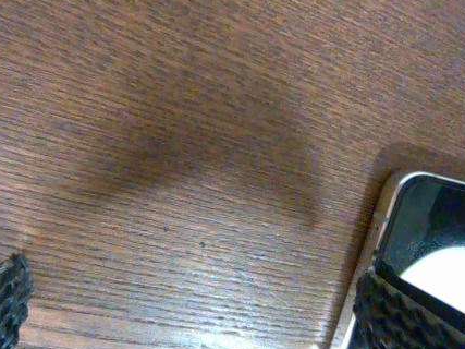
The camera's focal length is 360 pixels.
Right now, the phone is 9 cm from the gripper tips.
